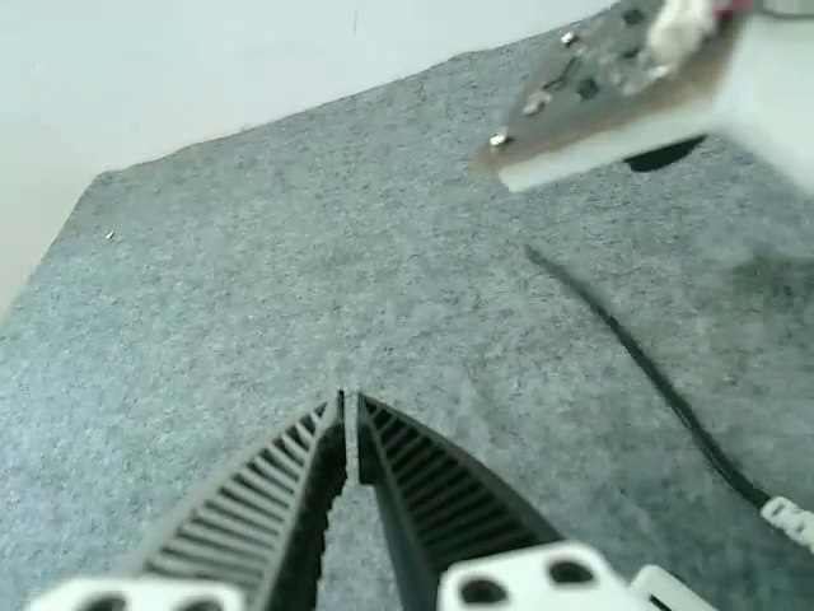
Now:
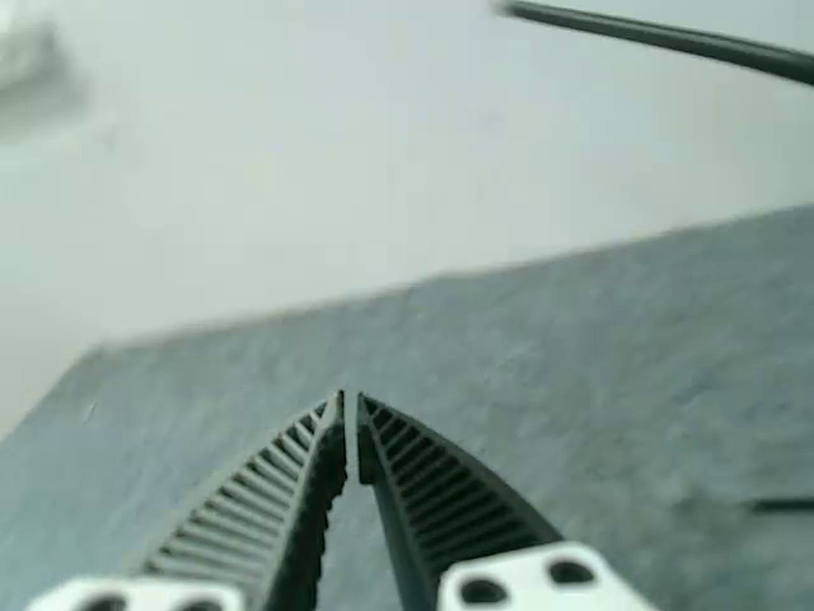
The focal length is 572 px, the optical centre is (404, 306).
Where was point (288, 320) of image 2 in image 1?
[295, 121]
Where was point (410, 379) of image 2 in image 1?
[430, 173]
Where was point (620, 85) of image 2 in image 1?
out of view
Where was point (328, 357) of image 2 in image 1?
[342, 157]
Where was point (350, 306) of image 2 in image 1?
[360, 98]
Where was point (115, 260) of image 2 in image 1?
[99, 70]
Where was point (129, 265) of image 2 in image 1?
[115, 74]
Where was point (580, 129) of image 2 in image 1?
out of view
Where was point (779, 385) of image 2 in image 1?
out of view
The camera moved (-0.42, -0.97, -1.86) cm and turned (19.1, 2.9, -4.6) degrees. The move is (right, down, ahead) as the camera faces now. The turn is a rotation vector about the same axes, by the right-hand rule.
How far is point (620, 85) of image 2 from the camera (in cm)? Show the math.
In image 1: out of view, so can't triangulate
Depth by eye: about 40.3 cm
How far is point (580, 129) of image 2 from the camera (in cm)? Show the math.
In image 1: out of view, so can't triangulate
Depth by eye: about 42.1 cm
